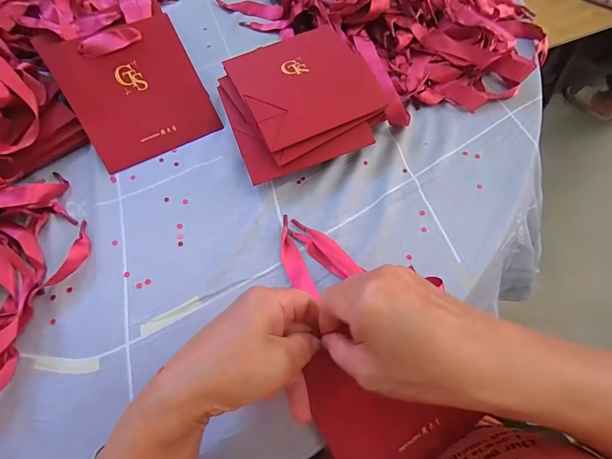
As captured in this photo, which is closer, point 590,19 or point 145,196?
point 145,196

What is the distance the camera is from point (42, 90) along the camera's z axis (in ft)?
1.141

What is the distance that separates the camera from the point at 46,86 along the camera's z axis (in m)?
0.354

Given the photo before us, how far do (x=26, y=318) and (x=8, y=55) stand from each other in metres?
0.298

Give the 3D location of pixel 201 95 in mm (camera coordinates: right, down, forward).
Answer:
(-128, -164, 374)

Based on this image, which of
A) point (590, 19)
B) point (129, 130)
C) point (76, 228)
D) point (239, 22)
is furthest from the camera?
point (590, 19)

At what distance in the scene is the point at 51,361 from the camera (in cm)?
26.7

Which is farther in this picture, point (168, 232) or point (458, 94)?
point (458, 94)

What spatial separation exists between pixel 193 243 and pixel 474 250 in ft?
0.940

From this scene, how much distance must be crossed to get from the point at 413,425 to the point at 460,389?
11.8cm

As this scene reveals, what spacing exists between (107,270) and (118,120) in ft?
0.566

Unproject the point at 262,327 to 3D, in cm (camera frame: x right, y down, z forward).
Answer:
(-2.7, 6.1, 18.9)

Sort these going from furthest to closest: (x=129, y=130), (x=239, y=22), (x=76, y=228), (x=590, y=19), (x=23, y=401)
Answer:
(x=590, y=19) → (x=239, y=22) → (x=129, y=130) → (x=76, y=228) → (x=23, y=401)

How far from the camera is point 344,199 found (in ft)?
1.089

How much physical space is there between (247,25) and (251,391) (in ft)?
1.618

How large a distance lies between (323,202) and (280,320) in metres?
0.161

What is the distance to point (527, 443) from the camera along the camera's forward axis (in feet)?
0.660

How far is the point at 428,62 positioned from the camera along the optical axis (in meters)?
0.399

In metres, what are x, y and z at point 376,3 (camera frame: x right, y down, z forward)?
(0.091, -0.291, 0.393)

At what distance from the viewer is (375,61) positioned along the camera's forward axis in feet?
1.164

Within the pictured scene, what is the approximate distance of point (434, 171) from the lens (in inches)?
13.81

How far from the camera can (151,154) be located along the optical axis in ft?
1.178
